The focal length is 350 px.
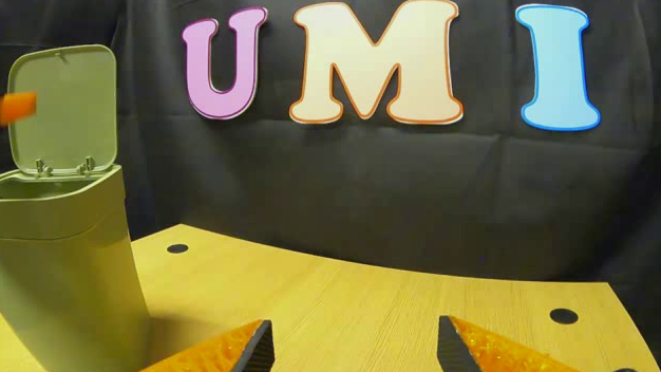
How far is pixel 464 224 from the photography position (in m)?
0.673

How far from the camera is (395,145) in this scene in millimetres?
694

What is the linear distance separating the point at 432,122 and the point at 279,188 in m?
0.388

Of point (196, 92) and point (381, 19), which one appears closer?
point (381, 19)

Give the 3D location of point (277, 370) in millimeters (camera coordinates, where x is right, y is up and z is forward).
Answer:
(-74, -272, 393)

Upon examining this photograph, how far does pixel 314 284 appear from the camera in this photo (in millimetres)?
641

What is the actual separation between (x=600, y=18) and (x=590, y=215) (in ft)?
1.592

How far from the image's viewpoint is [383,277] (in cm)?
67.2

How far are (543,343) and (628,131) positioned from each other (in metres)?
0.504

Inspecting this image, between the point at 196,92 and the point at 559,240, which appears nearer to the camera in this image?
the point at 559,240

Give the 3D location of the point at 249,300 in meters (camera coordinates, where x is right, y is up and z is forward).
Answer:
(-0.145, -0.227, 0.573)

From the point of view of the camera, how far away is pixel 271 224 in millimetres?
846

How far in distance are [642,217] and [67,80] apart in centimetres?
109.3

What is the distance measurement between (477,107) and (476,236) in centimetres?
29.7

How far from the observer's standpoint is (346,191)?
754 mm

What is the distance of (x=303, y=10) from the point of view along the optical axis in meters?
0.714

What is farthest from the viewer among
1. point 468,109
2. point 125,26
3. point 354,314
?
point 125,26

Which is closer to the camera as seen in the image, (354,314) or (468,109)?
(354,314)

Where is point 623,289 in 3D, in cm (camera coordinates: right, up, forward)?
(68.6, -27.0, 56.5)

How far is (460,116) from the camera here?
2.079 feet

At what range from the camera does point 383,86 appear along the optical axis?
2.226 ft

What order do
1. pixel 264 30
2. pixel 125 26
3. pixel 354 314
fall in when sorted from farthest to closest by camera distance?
pixel 125 26 → pixel 264 30 → pixel 354 314

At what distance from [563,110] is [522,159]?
0.468 feet
